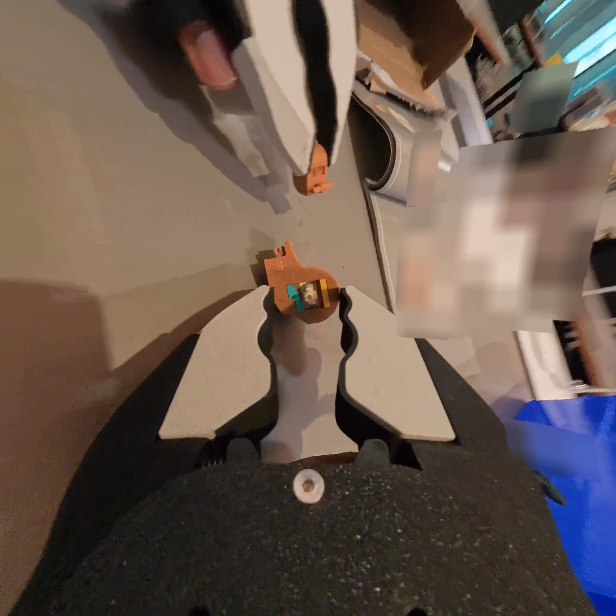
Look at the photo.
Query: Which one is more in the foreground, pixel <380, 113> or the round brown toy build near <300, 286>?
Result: the round brown toy build near <300, 286>
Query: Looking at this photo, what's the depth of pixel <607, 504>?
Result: approximately 14.7 cm
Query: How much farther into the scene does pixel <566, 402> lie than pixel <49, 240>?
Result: approximately 19.2 cm
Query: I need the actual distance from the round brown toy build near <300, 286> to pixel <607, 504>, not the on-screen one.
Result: approximately 21.4 cm
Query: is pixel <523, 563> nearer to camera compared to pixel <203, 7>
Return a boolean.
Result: true
